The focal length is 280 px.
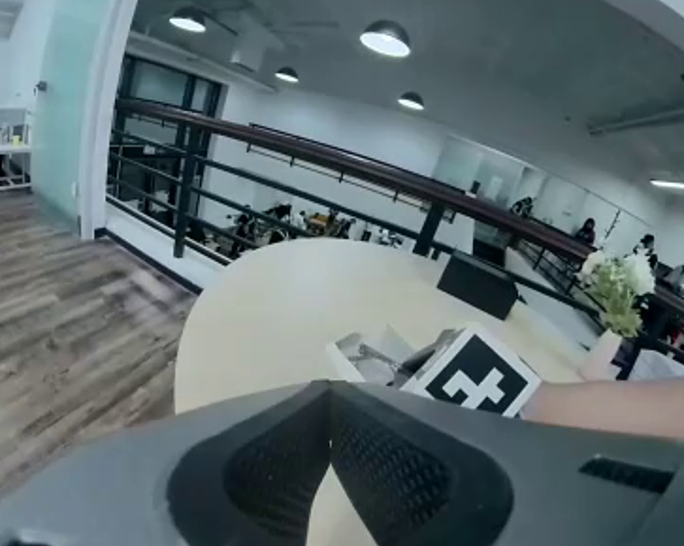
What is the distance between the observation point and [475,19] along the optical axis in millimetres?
2599

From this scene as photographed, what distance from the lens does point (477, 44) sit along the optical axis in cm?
313.3

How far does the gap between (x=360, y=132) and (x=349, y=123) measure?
0.29 m

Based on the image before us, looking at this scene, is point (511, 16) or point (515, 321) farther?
point (511, 16)

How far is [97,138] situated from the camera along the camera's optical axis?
3.917 ft

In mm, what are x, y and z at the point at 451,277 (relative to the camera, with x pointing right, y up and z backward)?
(267, -14, -679)

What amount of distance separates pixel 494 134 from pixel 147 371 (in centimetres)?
587.6

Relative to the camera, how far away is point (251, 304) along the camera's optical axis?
42.3cm

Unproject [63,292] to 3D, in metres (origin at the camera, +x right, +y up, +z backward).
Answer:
(-1.317, -0.129, -1.016)

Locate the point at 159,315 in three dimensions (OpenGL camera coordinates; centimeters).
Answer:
(-84.4, -21.3, -118.2)

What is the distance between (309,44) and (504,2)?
12.001ft

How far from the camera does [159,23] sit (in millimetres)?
2459

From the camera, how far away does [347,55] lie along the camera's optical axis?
4478 millimetres

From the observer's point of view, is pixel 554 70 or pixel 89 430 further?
pixel 554 70

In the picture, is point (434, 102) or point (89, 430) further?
point (434, 102)

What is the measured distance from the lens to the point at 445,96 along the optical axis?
4.47m

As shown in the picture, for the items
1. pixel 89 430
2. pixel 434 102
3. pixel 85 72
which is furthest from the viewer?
pixel 434 102

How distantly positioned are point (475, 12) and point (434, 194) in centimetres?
339.9

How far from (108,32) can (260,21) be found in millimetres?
3827

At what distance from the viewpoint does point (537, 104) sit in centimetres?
404.4

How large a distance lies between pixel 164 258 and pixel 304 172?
478.0cm

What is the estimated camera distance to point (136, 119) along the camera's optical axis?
3544 millimetres

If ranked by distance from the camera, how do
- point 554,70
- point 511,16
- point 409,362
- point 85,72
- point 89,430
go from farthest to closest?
point 554,70 > point 511,16 > point 85,72 > point 89,430 > point 409,362
